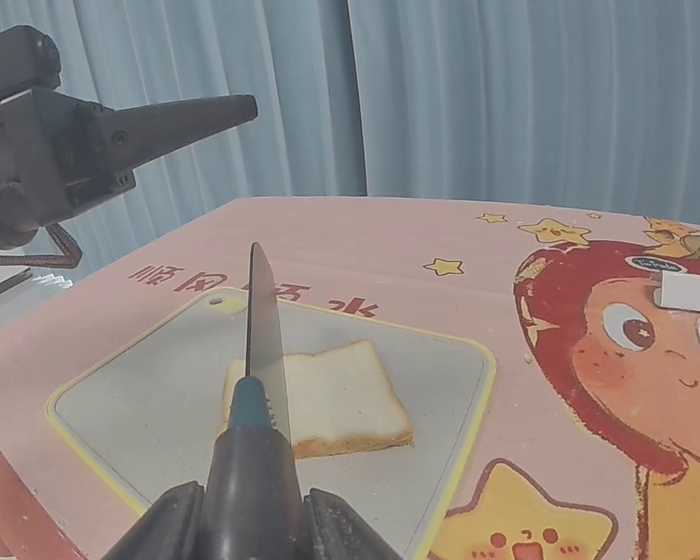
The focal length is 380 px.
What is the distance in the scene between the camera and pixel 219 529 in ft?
0.205

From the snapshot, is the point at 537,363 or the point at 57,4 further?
the point at 57,4

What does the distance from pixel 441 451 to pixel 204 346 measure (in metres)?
0.181

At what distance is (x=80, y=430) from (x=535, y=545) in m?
0.254

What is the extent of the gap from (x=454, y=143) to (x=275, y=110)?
533 mm

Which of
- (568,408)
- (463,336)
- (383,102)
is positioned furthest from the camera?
(383,102)

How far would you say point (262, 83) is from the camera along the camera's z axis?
42.49 inches

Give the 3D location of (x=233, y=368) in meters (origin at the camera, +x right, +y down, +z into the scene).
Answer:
(-0.072, 0.056, 0.226)

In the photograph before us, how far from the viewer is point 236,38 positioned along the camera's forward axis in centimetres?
104.6

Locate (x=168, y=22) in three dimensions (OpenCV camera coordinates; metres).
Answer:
(-0.580, -0.916, 1.066)

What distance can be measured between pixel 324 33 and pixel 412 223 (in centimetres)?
75.1

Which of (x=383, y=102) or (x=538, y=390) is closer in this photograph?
(x=538, y=390)

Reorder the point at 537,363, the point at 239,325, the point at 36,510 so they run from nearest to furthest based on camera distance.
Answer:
the point at 36,510 < the point at 537,363 < the point at 239,325

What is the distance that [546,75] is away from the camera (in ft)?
2.688

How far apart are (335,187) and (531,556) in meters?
1.063

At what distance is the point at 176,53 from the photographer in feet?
3.706

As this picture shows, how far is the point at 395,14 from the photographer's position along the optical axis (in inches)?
34.61

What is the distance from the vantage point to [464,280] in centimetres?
33.7

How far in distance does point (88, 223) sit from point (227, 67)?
1347 mm

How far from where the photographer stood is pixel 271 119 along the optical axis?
3.683 feet

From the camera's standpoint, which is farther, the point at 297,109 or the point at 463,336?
the point at 297,109

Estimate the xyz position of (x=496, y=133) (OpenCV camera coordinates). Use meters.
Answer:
(0.389, -0.374, 0.953)

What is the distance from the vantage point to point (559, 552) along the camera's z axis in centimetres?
12.9
